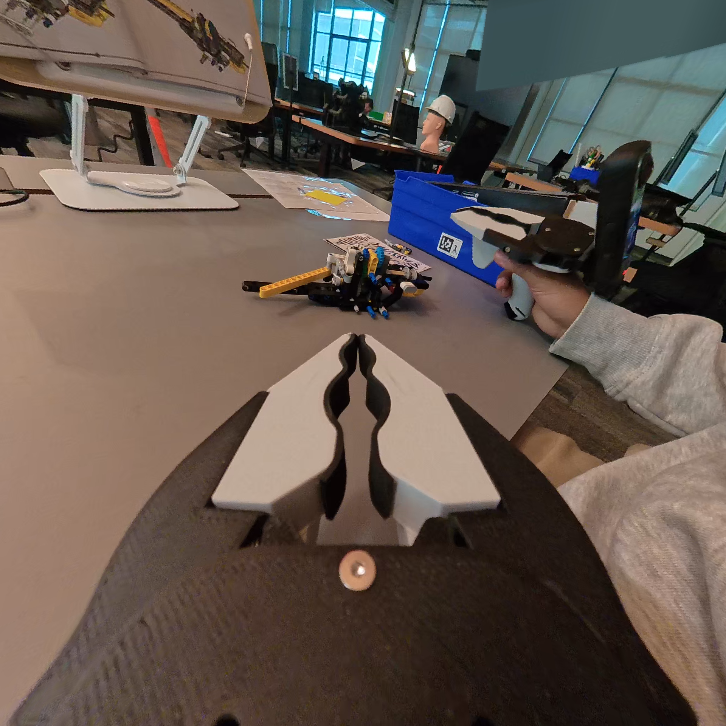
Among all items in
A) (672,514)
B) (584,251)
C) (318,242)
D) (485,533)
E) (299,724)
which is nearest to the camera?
(299,724)

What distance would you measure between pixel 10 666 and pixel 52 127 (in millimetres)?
2504

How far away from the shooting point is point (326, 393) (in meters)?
0.094

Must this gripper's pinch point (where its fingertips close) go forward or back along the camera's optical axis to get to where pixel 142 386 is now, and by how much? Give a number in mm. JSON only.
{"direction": "forward", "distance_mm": 52}

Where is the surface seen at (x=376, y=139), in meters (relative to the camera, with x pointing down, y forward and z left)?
(-1.754, 2.393, -0.103)

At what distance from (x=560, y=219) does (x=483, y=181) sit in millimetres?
4331

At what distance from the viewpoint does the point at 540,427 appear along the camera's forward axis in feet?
0.944

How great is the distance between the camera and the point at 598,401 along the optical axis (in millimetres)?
1594

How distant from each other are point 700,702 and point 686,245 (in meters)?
7.136

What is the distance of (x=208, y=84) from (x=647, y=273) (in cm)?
224.0

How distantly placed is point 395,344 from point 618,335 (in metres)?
0.232

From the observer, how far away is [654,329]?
12.00 inches

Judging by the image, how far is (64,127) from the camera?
1.652m

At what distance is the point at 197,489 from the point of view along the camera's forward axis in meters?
0.067

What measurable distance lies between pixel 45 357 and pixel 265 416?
22.0 cm

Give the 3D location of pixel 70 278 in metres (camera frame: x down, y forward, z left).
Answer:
(-0.075, 0.271, 0.261)

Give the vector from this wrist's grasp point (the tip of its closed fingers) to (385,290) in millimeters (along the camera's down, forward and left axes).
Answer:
(-81, 247, -30)

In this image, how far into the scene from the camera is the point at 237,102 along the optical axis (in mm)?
420

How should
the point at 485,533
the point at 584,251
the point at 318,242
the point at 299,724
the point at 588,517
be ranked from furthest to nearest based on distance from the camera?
1. the point at 318,242
2. the point at 584,251
3. the point at 588,517
4. the point at 485,533
5. the point at 299,724

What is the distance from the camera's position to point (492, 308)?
428mm

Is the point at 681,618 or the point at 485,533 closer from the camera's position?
the point at 485,533

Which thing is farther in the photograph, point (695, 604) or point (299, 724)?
point (695, 604)

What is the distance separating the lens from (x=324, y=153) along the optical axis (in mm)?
2343

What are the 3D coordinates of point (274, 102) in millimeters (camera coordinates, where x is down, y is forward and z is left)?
(-3071, 3588, 1040)

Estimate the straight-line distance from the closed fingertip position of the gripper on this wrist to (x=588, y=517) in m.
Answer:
0.173

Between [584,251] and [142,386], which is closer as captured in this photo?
[142,386]

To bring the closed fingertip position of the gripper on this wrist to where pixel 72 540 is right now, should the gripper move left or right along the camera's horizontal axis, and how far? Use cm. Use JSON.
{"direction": "left", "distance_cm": 12.9}
